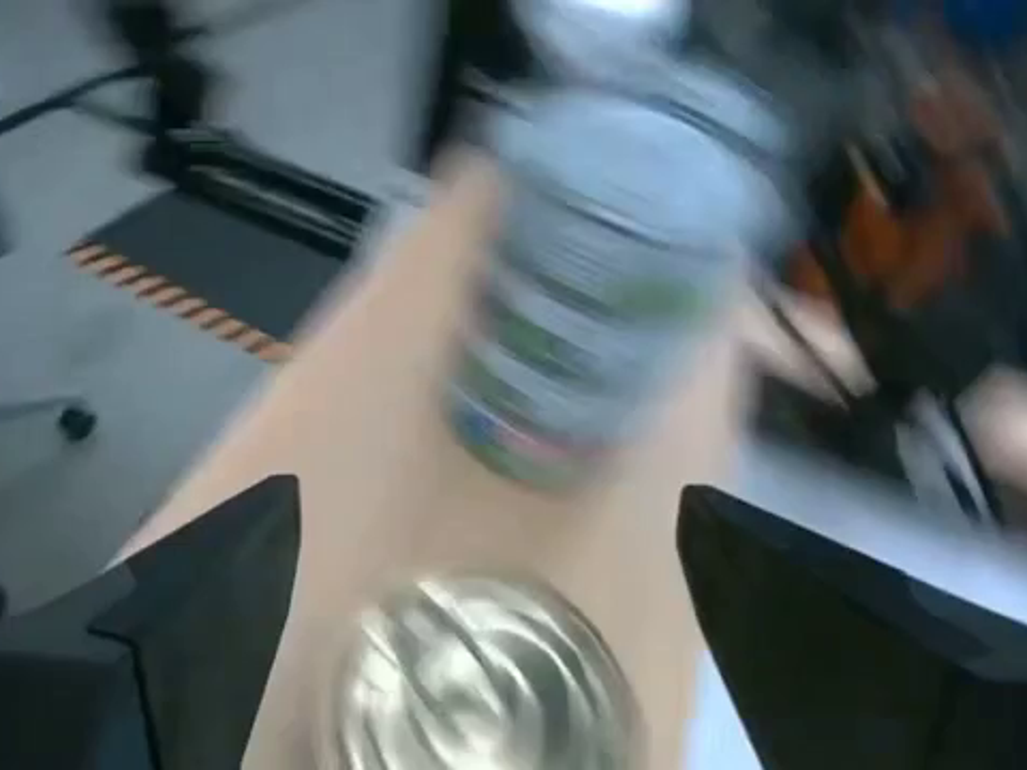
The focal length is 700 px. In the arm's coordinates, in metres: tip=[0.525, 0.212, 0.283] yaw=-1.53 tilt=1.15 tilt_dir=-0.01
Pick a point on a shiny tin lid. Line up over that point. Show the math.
Shiny tin lid: at (482, 674)
Where the gripper would land: (428, 714)
Error right in the image ≈ 0.014 m
Error up in the image ≈ 0.010 m
Image right, in the arm's axes = (cos(yaw), sin(yaw)) = (cos(-1.53), sin(-1.53)) = (0.041, -0.999)
Image up, in the arm's axes = (-sin(yaw), cos(yaw)) = (0.999, 0.041)
Move = error right × image right + error up × image up = 0.014 × (0.041, -0.999) + 0.010 × (0.999, 0.041) = (0.011, -0.014) m
New position = tip + move = (0.525, 0.212) + (0.011, -0.014) = (0.536, 0.198) m
Length of the move = √(0.011² + (-0.014)²) = 0.018 m
Lined up before moving (within 0.02 m)? 0.018 < 0.02, so yes
